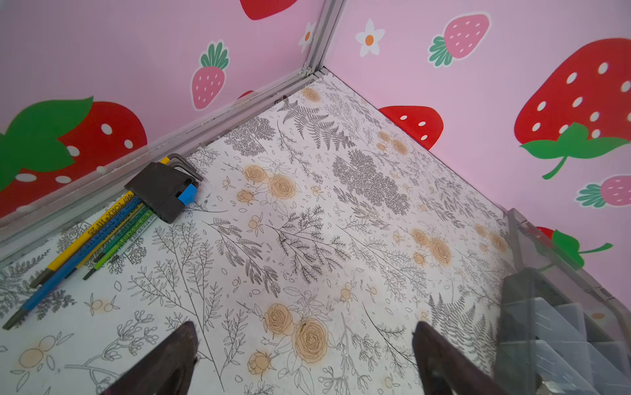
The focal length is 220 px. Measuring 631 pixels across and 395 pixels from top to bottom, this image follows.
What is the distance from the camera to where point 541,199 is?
48.7 cm

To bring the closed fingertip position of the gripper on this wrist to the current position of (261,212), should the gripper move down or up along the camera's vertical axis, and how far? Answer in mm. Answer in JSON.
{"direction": "up", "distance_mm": 44}

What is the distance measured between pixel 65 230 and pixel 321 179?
11.61 inches

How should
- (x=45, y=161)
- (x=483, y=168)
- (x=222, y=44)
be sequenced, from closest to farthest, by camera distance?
(x=45, y=161)
(x=222, y=44)
(x=483, y=168)

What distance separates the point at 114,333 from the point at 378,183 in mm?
385

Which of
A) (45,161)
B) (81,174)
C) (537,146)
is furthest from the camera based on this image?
(537,146)

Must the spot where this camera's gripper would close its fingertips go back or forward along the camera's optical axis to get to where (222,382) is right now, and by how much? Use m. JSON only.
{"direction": "forward", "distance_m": 0.099}

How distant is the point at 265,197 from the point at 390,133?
1.142 ft

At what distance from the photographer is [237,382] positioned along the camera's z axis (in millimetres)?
197

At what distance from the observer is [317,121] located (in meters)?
0.423

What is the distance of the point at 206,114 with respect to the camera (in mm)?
382

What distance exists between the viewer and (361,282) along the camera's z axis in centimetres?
28.9

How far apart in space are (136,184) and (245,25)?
10.54 inches

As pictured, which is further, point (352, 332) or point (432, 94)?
point (432, 94)

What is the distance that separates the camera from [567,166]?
0.438m

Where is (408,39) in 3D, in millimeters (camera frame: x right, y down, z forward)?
(210, -326, 460)

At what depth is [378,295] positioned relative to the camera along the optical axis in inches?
11.35

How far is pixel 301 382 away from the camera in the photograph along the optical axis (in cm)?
21.3

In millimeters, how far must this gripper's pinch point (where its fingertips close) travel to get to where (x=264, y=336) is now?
151

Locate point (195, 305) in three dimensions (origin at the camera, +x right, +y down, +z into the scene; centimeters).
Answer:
(-10.8, 8.8, 21.4)

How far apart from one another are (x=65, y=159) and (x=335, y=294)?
0.331 meters

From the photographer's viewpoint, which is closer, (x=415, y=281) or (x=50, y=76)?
(x=50, y=76)

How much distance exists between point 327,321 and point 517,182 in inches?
21.16

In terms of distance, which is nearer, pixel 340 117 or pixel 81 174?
pixel 81 174

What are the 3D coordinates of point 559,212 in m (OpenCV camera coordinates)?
(0.555, 0.009, 0.484)

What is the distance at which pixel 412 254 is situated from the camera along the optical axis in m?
0.343

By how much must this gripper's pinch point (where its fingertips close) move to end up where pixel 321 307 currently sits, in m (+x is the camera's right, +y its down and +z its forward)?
(0.017, 0.057, 0.161)
